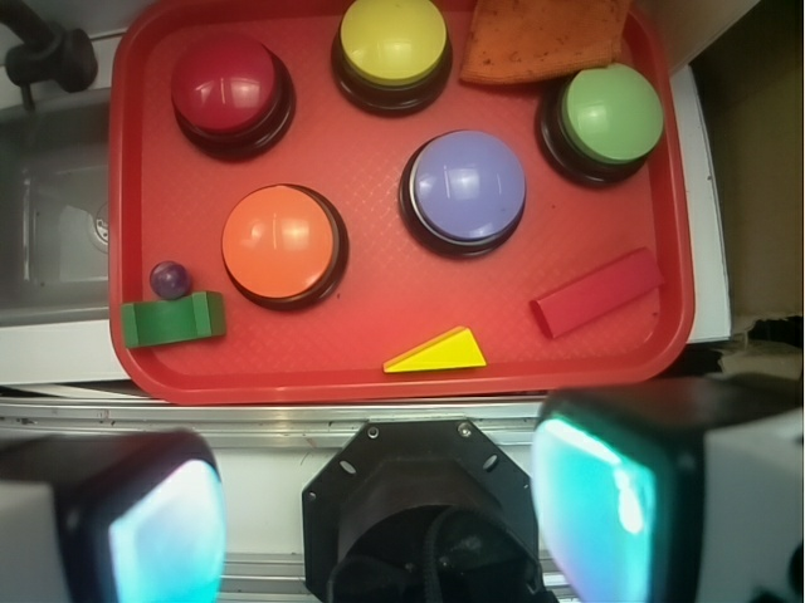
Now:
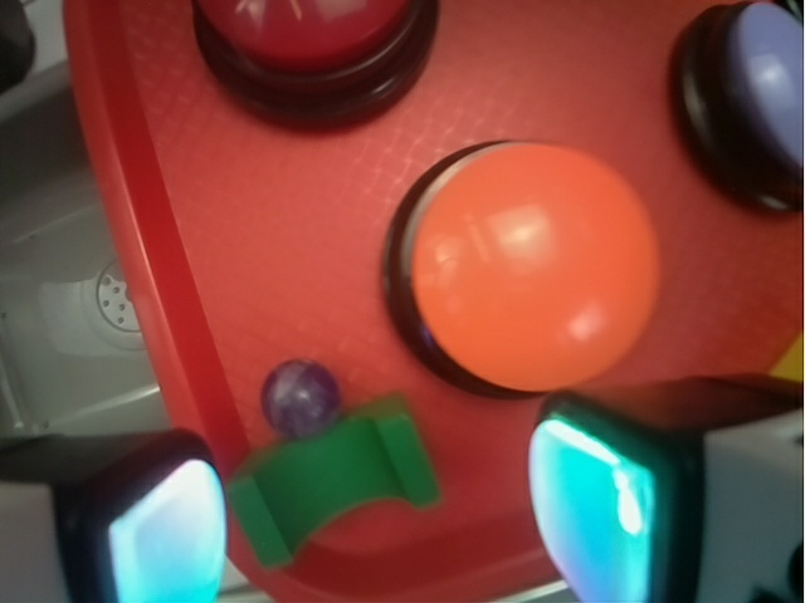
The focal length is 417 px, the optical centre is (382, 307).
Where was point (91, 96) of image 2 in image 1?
[116, 116]
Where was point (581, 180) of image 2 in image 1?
[304, 207]
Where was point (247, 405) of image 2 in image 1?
[148, 282]
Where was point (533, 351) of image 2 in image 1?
[264, 275]
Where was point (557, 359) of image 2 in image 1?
[274, 282]
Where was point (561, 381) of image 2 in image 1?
[274, 292]
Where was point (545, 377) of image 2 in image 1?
[267, 289]
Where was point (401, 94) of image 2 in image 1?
[263, 151]
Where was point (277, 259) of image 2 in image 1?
[183, 215]
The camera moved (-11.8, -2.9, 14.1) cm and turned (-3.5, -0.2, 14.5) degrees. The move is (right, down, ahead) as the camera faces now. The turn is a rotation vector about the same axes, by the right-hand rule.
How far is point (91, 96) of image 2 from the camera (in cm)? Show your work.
In image 1: (116, 116)
Lens distortion: too large to triangulate
Estimated depth ≈ 13.3 cm
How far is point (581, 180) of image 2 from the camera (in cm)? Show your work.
In image 1: (304, 207)
Lens distortion: small
With the camera's turn undone = (304, 207) rotated by (3.5, 0.2, -14.5) degrees = (278, 203)
Parallax in x = 278 - 581 = -303 px
Pixels from centre = 278 - 382 = -104 px
Depth = (focal length · move right - pixels from centre · move ahead) / parallax = (417 · (-11.8) - (-104) · 14.1) / (-303) = (-4920.6 - (-1466.4)) / (-303) = -3454.2 / (-303) = 11.4 cm
